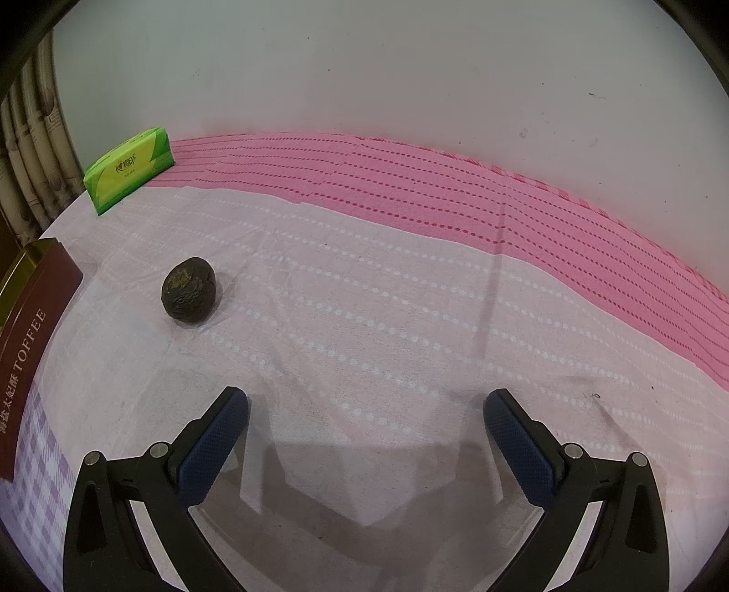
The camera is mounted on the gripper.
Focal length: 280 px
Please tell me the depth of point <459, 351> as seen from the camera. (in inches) 4.9 in from the camera.
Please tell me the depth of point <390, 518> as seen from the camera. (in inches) 3.2 in from the camera.
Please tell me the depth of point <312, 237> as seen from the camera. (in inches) 6.8 in from the camera.
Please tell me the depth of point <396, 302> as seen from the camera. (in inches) 5.6 in from the camera.
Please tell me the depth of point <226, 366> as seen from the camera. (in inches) 4.7 in from the camera.
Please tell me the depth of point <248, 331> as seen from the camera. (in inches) 5.1 in from the camera.
